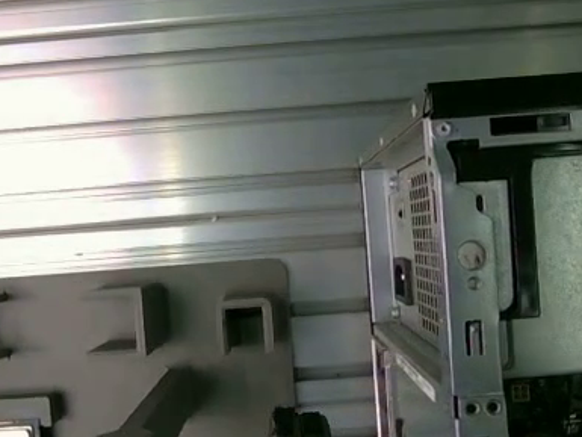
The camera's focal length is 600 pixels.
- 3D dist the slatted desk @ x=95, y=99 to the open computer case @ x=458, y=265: 26.1 cm
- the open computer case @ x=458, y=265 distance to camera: 19.4 cm
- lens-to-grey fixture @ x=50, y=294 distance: 35.8 cm
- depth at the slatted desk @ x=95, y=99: 36.7 cm
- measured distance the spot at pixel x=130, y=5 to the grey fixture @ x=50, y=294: 18.3 cm
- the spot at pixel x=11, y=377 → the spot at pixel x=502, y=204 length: 30.4 cm
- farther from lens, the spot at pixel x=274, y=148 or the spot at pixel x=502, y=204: the spot at pixel x=274, y=148
